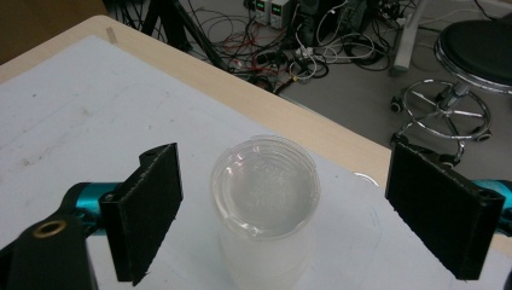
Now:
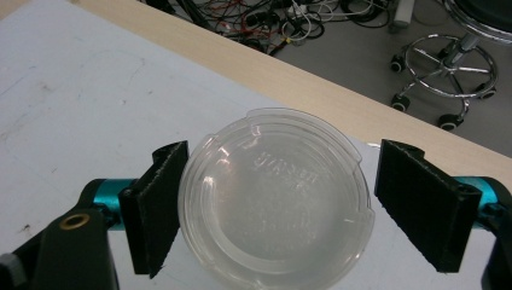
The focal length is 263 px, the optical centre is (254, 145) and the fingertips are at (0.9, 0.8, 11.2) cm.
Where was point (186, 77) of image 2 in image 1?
[202, 109]
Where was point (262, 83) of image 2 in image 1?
[267, 118]
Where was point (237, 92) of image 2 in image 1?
[245, 124]
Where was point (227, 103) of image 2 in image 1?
[236, 132]
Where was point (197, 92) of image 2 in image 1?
[211, 122]
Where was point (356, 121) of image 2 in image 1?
[346, 154]
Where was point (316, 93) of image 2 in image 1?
[312, 129]
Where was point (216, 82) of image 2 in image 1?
[228, 115]
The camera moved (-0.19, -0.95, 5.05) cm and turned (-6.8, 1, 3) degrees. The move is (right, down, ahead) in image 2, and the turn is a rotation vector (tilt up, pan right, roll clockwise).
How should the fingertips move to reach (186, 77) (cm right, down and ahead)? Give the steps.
Match in image 1: (202, 109)
Lens distortion: small
Corrected for the turn = (202, 109) rotated by (6.8, -1, -3) degrees = (193, 79)
Parallax in x = 193 − 186 = 7 px, too small to triangulate
Depth by eye ≈ 31.8 cm
Right of the camera = (x − centre x) × depth / focal length = (186 − 254) × 31.8 / 263 = -8.2 cm
Down from the camera = (y − centre y) × depth / focal length = (77 − 145) × 31.8 / 263 = -8.2 cm
Offset = (right, down, depth) − fingertips = (-8.2, -8.2, 31.8) − (0.9, 0.8, 11.2) = (-9.1, -9.0, 20.6) cm
Between the fingers? no
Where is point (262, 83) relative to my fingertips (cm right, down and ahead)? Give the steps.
Match in image 1: (267, 118)
Lens distortion: small
Corrected for the turn = (267, 118) rotated by (6.8, -1, -3) degrees = (260, 85)
Parallax in x = 260 − 262 = -2 px, too small to triangulate
Depth by eye ≈ 32.2 cm
Right of the camera = (x − centre x) × depth / focal length = (262 − 254) × 32.2 / 263 = 1.0 cm
Down from the camera = (y − centre y) × depth / focal length = (83 − 145) × 32.2 / 263 = -7.6 cm
Offset = (right, down, depth) − fingertips = (1.0, -7.6, 32.2) − (0.9, 0.8, 11.2) = (0.1, -8.4, 21.0) cm
Between the fingers? no
